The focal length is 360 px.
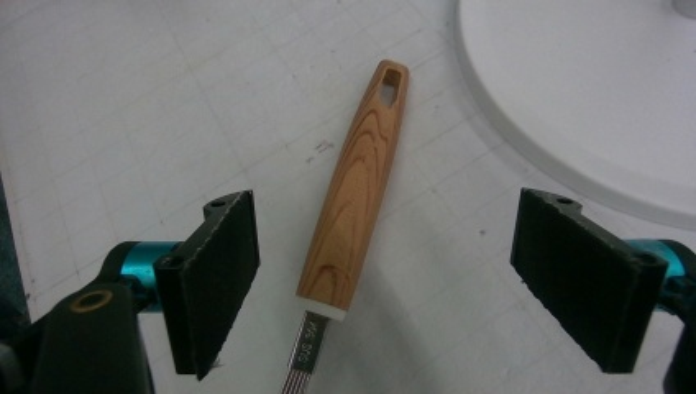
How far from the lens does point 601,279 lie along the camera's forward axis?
0.216 feet

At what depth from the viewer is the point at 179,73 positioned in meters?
0.20

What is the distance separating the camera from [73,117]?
206 millimetres

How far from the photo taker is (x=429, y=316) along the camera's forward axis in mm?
139

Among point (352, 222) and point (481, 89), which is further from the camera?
point (481, 89)

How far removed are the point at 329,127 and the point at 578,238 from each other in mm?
126

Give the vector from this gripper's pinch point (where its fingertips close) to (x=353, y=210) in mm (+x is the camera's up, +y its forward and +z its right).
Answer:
(1, 31, -6)

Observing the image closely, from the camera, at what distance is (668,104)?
0.14 meters

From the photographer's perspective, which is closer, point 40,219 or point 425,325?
point 425,325

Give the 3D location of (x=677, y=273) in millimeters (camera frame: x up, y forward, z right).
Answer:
(-14, 66, 62)

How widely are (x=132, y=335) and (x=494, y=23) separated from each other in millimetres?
185

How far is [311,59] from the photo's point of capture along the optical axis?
193 millimetres

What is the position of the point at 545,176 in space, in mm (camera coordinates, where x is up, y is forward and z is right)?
(9, 152, 85)

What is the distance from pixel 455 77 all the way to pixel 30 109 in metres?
0.25

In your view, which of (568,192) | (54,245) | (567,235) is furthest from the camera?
(54,245)

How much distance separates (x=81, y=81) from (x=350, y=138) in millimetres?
179

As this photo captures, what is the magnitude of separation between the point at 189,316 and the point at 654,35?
0.20m

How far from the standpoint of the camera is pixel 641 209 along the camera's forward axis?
13.7 centimetres

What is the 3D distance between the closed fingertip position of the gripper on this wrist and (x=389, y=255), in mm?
42

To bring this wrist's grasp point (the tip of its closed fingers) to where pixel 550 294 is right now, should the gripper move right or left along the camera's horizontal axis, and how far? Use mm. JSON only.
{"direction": "right", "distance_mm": 38}

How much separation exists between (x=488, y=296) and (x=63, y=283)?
0.19 metres

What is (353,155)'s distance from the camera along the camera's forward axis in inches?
6.03

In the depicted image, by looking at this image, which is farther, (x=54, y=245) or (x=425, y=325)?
(x=54, y=245)

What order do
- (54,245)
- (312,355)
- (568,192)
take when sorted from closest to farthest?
(312,355) → (568,192) → (54,245)

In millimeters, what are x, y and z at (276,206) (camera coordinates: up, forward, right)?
(-4, 166, -33)

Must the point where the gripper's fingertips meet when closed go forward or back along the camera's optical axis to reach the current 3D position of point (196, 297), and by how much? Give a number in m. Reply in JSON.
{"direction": "back", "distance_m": 0.047}

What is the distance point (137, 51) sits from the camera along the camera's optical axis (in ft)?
0.71
